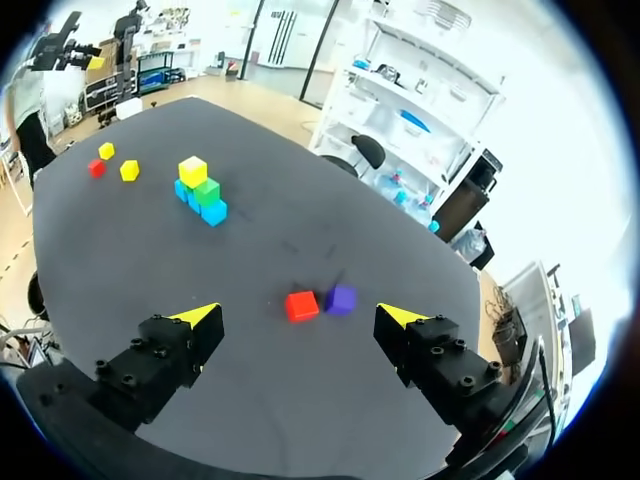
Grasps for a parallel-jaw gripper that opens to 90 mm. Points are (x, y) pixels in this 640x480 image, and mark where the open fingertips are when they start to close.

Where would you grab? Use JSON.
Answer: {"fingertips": [[333, 325], [340, 283]]}

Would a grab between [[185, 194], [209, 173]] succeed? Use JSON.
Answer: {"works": true}

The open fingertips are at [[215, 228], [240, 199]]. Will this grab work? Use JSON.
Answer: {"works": false, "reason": "misses"}

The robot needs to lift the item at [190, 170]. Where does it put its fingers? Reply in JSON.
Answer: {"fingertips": [[189, 195], [214, 176]]}

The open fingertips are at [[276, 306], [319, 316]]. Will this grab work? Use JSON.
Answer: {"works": true}

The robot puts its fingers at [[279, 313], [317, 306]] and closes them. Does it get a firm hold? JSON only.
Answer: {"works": true}

